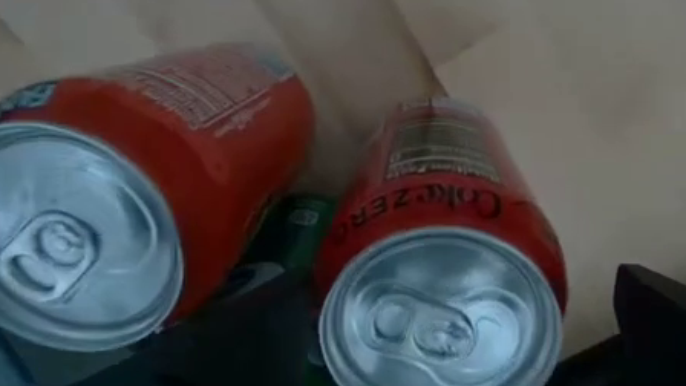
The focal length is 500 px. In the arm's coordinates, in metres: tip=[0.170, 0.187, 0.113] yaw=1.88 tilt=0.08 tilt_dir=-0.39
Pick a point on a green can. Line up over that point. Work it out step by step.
Green can: at (307, 216)
Going straight down, the gripper lands at: (460, 282)
Error right in the picture ≈ -0.058 m
Error up in the picture ≈ -0.027 m (as if seen from straight overhead; perspective puts the point's pixel above the landing spot)
Picture right, in the arm's axes = (cos(yaw), sin(yaw)) = (cos(1.88), sin(1.88)) = (-0.304, 0.953)
Picture up, in the arm's axes = (-sin(yaw), cos(yaw)) = (-0.953, -0.304)
Move = error right × picture right + error up × picture up = -0.058 × (-0.304, 0.953) + (-0.027) × (-0.953, -0.304) = (0.043, -0.047) m
New position = tip + move = (0.170, 0.187) + (0.043, -0.047) = (0.213, 0.140) m
Length of the move = √(0.043² + (-0.047)²) = 0.064 m
Already lined up (within 0.02 m)? 0.064 ≥ 0.02, so no
